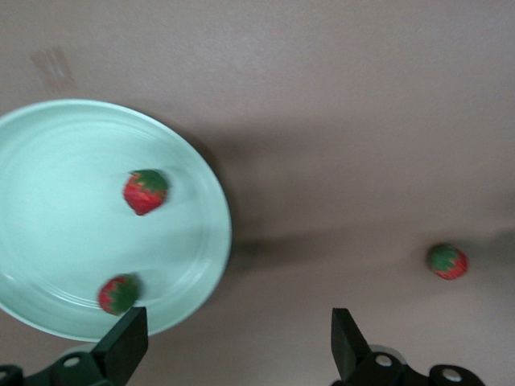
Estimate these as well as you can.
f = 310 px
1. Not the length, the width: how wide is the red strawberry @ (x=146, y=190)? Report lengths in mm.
32 millimeters.
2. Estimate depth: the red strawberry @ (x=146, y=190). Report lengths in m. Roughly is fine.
0.23 meters.
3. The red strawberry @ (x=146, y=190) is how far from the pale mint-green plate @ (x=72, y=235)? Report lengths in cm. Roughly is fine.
8 centimeters.
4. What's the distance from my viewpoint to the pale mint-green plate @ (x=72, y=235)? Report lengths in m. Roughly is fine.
0.25 meters.
